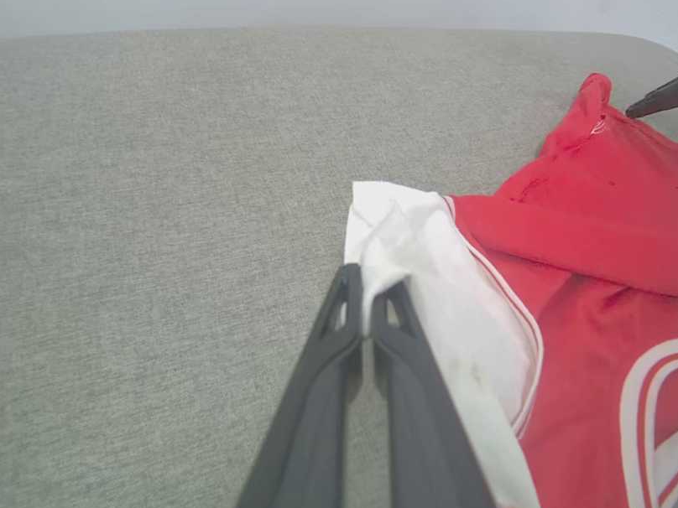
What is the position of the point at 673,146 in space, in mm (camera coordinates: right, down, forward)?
(282, -91, 309)

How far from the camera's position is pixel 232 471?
0.166 meters

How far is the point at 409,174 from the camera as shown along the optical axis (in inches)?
10.50

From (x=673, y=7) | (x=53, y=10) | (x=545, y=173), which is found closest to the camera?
(x=545, y=173)

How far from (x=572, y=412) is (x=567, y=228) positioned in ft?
0.335

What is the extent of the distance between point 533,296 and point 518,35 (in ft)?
1.243

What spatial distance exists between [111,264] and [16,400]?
2.63 inches

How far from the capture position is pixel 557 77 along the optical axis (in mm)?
384

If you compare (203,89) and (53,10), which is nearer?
(203,89)

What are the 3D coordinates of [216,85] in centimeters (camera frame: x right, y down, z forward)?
(-8.8, -12.3, 30.7)

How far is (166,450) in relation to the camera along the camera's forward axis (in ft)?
0.551

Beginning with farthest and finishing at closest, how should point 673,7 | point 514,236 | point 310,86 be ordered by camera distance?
point 673,7 > point 310,86 > point 514,236

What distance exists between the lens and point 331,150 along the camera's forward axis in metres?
0.273

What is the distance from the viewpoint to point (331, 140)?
0.280m

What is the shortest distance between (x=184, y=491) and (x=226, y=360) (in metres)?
0.052

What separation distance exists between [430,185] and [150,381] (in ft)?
0.616

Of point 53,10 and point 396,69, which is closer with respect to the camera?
point 396,69

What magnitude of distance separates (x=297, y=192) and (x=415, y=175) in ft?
0.260

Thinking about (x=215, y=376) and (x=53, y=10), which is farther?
(x=53, y=10)

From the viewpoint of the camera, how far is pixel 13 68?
305 millimetres

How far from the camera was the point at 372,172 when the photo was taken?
10.41 inches

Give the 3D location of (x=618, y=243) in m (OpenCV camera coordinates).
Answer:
(0.165, -0.006, 0.224)

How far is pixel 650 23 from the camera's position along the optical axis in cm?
73.9
